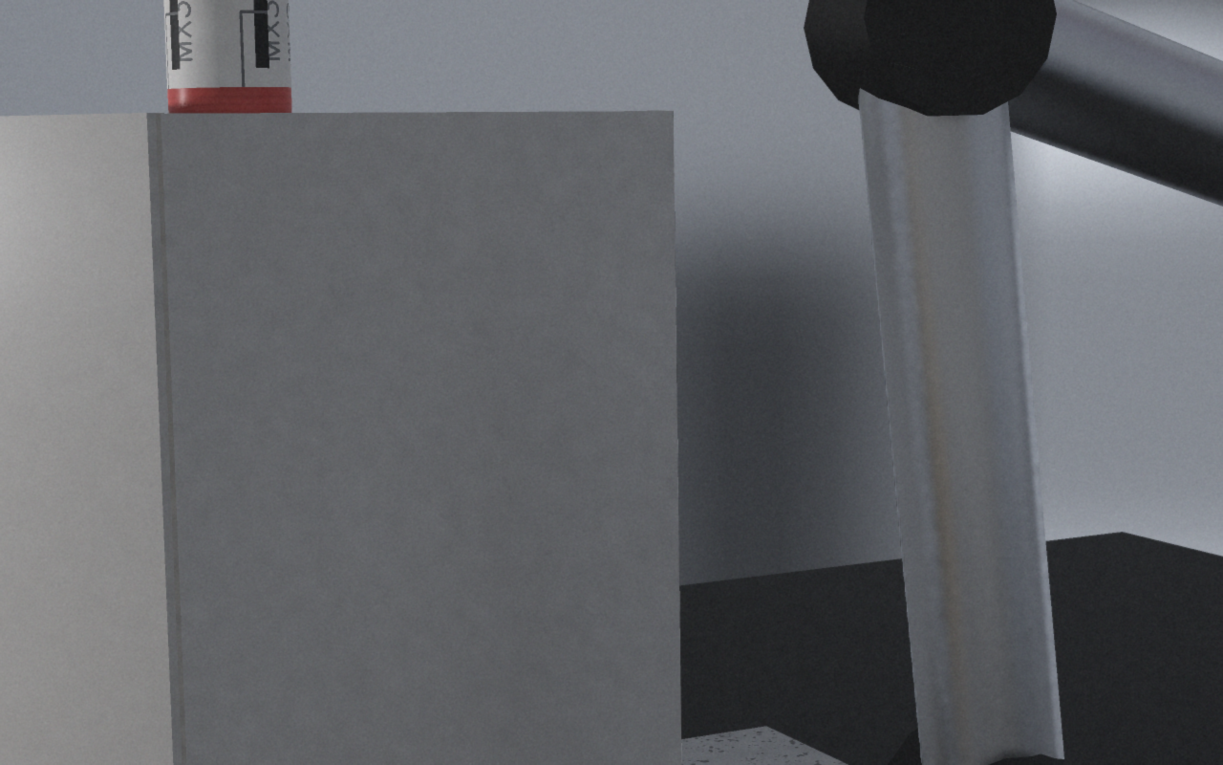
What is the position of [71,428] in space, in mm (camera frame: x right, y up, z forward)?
(-282, -24, 1132)

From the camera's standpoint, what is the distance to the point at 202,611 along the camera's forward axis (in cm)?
112.6

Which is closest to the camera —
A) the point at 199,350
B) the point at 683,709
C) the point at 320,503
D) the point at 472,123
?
the point at 199,350

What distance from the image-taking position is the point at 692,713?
17.078 feet

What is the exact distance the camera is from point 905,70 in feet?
3.469

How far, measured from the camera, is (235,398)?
44.86 inches

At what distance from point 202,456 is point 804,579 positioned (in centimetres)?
567.8

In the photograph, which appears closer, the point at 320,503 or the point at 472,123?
the point at 320,503

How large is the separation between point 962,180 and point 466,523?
399 mm

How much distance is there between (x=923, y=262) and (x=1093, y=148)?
0.142m

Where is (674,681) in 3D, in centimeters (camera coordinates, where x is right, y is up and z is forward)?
(4.4, -21.2, 154.2)

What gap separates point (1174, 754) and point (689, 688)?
4.037ft

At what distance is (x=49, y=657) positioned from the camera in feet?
3.804

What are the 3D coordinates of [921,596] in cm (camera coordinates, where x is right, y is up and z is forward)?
(16.2, -11.1, 113.2)

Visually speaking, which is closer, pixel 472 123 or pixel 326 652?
pixel 326 652

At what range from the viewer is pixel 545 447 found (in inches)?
54.65

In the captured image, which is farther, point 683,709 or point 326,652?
point 683,709

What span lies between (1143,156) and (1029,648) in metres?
0.276

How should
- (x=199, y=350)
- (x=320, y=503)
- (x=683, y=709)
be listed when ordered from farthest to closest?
(x=683, y=709) → (x=320, y=503) → (x=199, y=350)

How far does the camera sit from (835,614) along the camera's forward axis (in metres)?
6.234

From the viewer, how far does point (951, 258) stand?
1091 millimetres

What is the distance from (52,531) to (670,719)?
21.32 inches

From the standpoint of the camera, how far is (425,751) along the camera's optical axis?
51.02 inches
